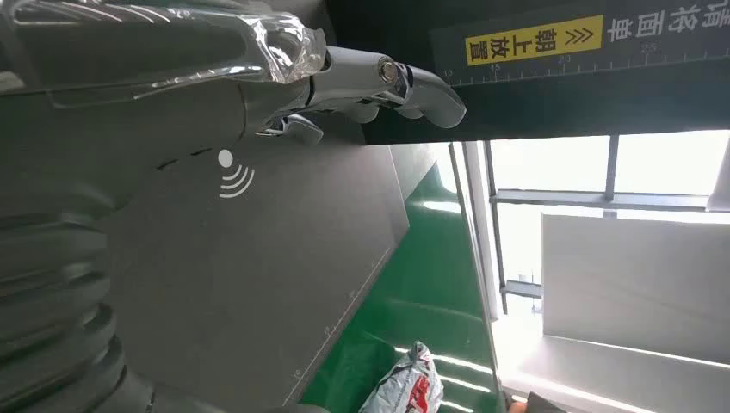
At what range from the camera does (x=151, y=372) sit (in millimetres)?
206

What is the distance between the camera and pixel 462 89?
32.3 cm

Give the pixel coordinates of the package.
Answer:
(410, 383)

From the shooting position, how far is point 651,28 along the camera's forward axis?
0.241 meters

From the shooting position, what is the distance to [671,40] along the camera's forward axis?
9.42 inches

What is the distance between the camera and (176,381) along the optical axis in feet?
0.723

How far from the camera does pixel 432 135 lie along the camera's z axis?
36.2 cm
